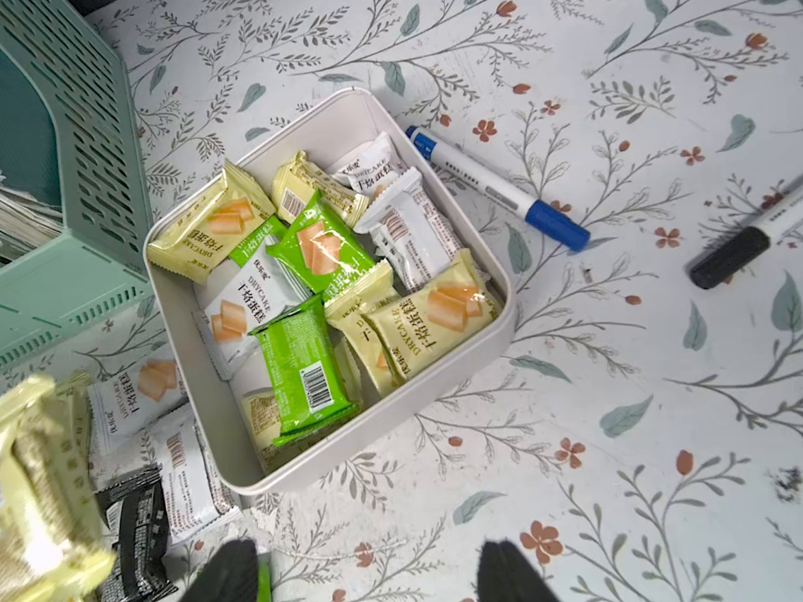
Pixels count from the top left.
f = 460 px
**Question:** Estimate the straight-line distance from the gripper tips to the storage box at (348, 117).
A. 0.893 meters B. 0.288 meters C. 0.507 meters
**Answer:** B.

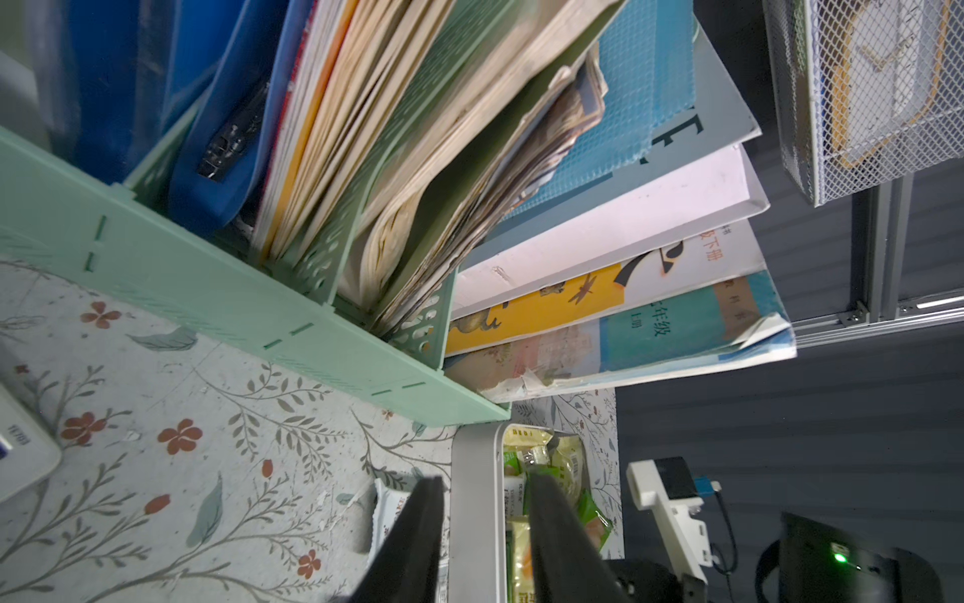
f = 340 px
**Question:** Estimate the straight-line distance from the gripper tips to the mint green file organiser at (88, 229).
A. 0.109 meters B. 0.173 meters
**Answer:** B.

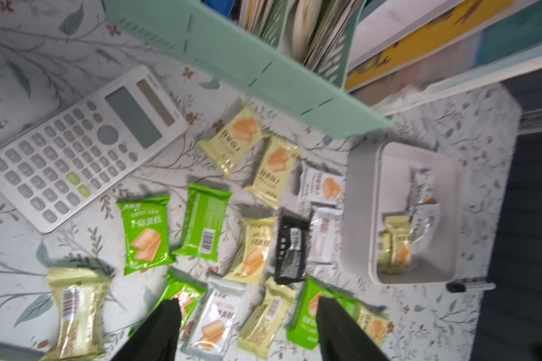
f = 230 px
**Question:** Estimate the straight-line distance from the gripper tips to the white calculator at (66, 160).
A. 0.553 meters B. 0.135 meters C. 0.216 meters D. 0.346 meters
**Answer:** C.

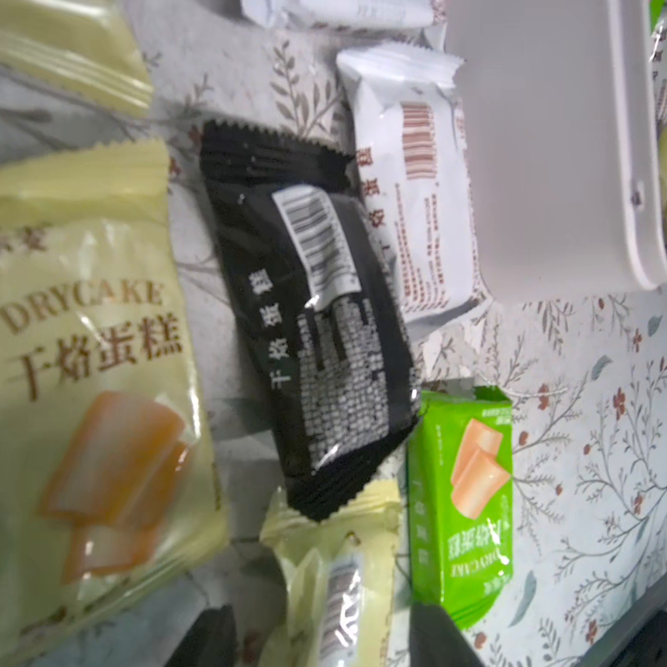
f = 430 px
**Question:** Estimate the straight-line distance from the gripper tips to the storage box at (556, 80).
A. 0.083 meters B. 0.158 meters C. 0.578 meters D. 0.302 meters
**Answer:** B.

